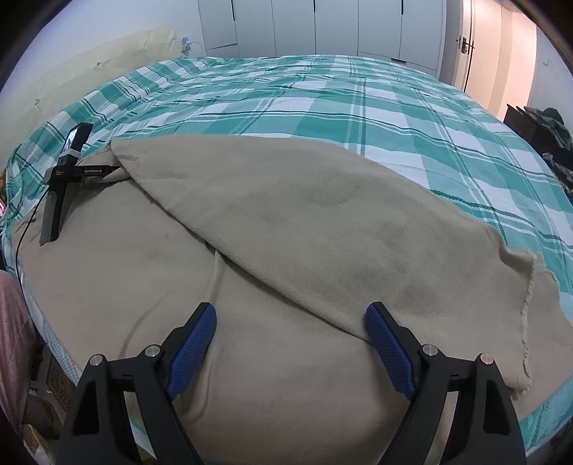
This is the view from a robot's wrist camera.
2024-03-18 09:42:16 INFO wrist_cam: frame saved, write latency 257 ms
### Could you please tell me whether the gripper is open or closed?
The gripper is open, with its two fingers apart.

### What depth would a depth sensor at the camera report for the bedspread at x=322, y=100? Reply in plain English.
The camera is separated from the bedspread at x=322, y=100 by 14.5 inches.

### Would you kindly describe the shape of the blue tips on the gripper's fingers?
The blue tips are elongated and rounded, like ovals.

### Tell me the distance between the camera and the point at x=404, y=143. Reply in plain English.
Relative to the camera, the point at x=404, y=143 sits at a depth of 10.0 inches.

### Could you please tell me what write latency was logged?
257 ms

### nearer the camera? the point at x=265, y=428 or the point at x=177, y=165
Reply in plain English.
Between the point at x=265, y=428 and the point at x=177, y=165, the one closer to the camera is the point at x=265, y=428.

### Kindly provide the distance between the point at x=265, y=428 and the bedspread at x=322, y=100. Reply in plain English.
Measured point to point, the point at x=265, y=428 and the bedspread at x=322, y=100 are 19.2 inches apart.

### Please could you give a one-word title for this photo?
Bedroom

